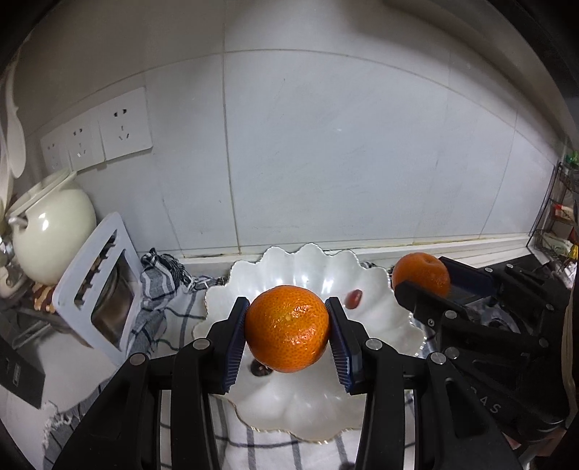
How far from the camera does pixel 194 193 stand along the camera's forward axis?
300 millimetres

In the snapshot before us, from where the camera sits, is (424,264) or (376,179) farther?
(376,179)

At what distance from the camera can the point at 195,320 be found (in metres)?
0.320

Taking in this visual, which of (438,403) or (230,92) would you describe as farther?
(230,92)

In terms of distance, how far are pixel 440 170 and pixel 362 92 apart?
201mm

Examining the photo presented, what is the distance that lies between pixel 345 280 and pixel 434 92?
0.343 meters

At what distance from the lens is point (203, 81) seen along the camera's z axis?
0.203 meters

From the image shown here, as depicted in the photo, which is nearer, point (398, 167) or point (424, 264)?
point (424, 264)

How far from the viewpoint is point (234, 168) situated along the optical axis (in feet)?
0.935

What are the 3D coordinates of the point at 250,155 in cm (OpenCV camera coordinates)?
(-4.8, -12.0, 27.6)

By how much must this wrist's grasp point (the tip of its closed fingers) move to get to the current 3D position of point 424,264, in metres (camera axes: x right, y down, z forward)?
(0.094, -0.022, 0.000)

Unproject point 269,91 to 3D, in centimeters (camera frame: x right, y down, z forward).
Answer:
(-2.1, -18.8, 22.4)

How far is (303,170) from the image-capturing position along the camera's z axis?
0.980 feet

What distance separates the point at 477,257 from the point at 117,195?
81.8cm

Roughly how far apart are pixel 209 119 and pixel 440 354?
309 millimetres

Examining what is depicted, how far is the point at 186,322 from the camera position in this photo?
1.033 ft

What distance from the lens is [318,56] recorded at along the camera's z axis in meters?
0.197

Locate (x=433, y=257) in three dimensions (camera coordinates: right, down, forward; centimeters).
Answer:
(10.7, 0.9, 13.6)

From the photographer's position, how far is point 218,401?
0.221 metres

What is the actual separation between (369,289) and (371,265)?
76 mm

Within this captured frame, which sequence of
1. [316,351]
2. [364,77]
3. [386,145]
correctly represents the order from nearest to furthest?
[316,351], [364,77], [386,145]

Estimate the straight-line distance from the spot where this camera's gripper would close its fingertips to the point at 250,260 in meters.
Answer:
0.243

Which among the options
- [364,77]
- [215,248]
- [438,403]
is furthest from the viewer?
[215,248]

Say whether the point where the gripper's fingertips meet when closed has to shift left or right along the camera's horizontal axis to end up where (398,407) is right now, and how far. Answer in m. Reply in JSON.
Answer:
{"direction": "right", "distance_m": 0.032}

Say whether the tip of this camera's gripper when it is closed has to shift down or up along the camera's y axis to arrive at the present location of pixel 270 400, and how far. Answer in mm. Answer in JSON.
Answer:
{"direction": "down", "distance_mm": 150}

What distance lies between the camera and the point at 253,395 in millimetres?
215

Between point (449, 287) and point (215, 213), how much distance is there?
1.019 feet
